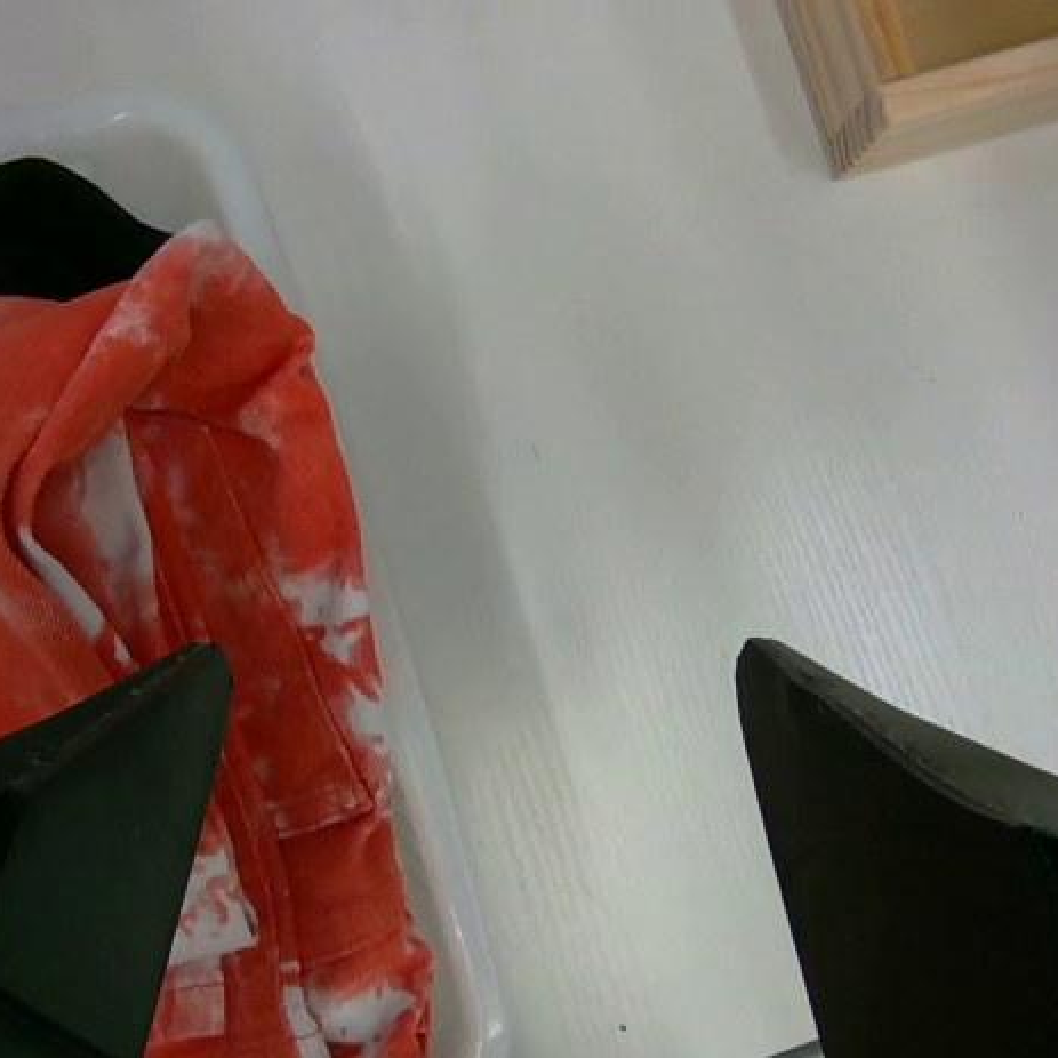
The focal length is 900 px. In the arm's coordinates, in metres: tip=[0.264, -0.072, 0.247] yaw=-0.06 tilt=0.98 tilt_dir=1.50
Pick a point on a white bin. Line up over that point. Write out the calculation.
White bin: at (149, 149)
Spot straight below the gripper: (475, 652)
Gap right in the picture ≈ -0.106 m
Gap up in the picture ≈ 0.163 m
Picture right, in the arm's axes = (cos(yaw), sin(yaw)) = (cos(-0.06), sin(-0.06)) = (0.998, -0.060)
Picture up, in the arm's axes = (-sin(yaw), cos(yaw)) = (0.060, 0.998)
Move = gap right * picture right + gap up * picture up = -0.106 * (0.998, -0.060) + 0.163 * (0.060, 0.998) = (-0.096, 0.169) m
New position = tip + move = (0.264, -0.072) + (-0.096, 0.169) = (0.168, 0.097) m
Distance to move = sqrt((-0.096)^2 + 0.169^2) = 0.194 m
Lined up before the move (within 0.02 m)? 0.194 >= 0.02, so no
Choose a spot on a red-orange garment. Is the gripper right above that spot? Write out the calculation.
Red-orange garment: at (1, 501)
Spot straight below the gripper: (475, 652)
Gap right in the picture ≈ -0.098 m
Gap up in the picture ≈ 0.033 m
Picture right, in the arm's axes = (cos(yaw), sin(yaw)) = (cos(-0.06), sin(-0.06)) = (0.998, -0.060)
Picture up, in the arm's axes = (-sin(yaw), cos(yaw)) = (0.060, 0.998)
Move = gap right * picture right + gap up * picture up = -0.098 * (0.998, -0.060) + 0.033 * (0.060, 0.998) = (-0.096, 0.039) m
New position = tip + move = (0.264, -0.072) + (-0.096, 0.039) = (0.168, -0.033) m
Distance to move = sqrt((-0.096)^2 + 0.039^2) = 0.104 m
Lined up (within 0.02 m)? 0.104 >= 0.02, so no
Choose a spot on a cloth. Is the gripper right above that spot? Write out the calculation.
Cloth: at (28, 227)
Spot straight below the gripper: (475, 652)
Gap right in the picture ≈ -0.132 m
Gap up in the picture ≈ 0.125 m
Picture right, in the arm's axes = (cos(yaw), sin(yaw)) = (cos(-0.06), sin(-0.06)) = (0.998, -0.060)
Picture up, in the arm's axes = (-sin(yaw), cos(yaw)) = (0.060, 0.998)
Move = gap right * picture right + gap up * picture up = -0.132 * (0.998, -0.060) + 0.125 * (0.060, 0.998) = (-0.124, 0.133) m
New position = tip + move = (0.264, -0.072) + (-0.124, 0.133) = (0.140, 0.061) m
Distance to move = sqrt((-0.124)^2 + 0.133^2) = 0.182 m
Lined up (within 0.02 m)? 0.182 >= 0.02, so no
